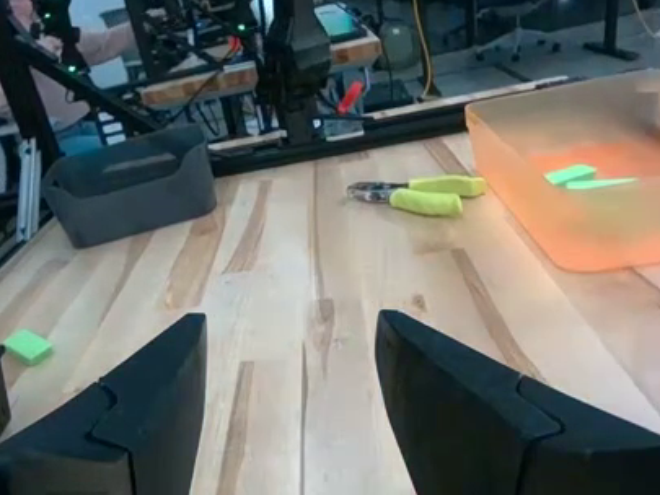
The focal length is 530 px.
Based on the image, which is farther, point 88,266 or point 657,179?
point 88,266

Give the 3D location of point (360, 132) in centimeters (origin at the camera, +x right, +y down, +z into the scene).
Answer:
(3.9, -15.5, 73.7)

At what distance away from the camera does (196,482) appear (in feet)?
0.90

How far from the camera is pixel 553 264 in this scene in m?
0.41

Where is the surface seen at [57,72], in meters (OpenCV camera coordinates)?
(-0.362, -0.234, 0.667)

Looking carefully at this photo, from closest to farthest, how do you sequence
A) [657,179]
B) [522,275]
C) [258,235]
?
[657,179]
[522,275]
[258,235]

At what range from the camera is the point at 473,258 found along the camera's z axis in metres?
0.44

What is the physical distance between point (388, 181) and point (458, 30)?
4491 millimetres

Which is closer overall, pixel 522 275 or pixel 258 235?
pixel 522 275

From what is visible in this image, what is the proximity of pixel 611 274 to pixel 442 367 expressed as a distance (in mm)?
351

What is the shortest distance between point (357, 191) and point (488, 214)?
0.480 ft

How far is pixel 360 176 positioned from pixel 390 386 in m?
0.54

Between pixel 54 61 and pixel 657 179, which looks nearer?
pixel 657 179

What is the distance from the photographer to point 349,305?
1.328ft

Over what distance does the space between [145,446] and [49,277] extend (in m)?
0.55

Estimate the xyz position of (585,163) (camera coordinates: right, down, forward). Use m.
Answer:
(0.252, -0.083, 0.571)

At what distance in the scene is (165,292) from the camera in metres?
0.47

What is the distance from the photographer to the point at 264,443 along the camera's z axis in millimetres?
294

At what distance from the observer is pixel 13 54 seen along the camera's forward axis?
63.9 centimetres

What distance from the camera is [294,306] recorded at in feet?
1.36

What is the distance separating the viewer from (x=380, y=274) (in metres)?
0.44

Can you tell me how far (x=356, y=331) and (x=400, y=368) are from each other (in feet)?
0.90

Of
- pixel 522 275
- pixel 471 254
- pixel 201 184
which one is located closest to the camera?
pixel 522 275
